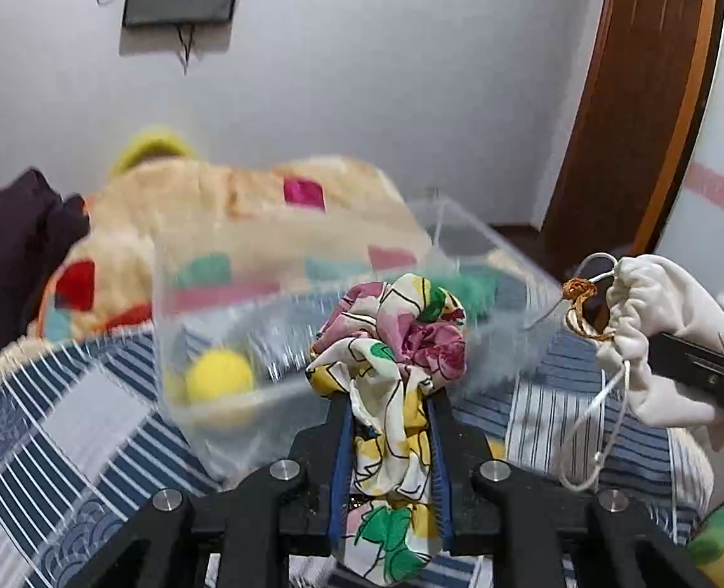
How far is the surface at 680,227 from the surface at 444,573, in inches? Roughly 53.6 inches
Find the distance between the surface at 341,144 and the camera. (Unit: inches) Roughly 62.3 inches
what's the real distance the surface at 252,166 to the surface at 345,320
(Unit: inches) Roughly 60.0 inches
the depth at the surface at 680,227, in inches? Roughly 38.4 inches
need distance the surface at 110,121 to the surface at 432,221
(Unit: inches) Roughly 54.1 inches
